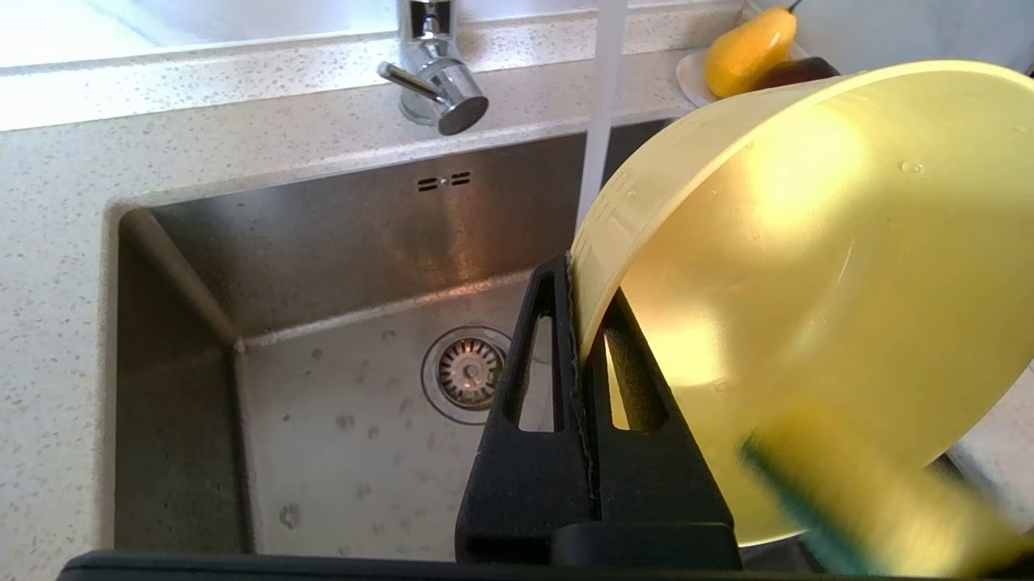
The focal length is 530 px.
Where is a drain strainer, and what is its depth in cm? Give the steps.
Pixel: (464, 357)
Edges: (446, 415), (476, 326)
Size in pixels = √((476 - 446)² + (415 - 326)²) = 94 px
Physical size ≈ 10.1 cm
Depth = focal length · physical size / size in pixels = 530 · 10.1 / 94 = 56.9 cm
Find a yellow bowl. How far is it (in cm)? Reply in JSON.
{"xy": [805, 231], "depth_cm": 17.7}
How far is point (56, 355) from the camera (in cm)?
30.3
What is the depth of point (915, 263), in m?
0.17
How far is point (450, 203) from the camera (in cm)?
48.7
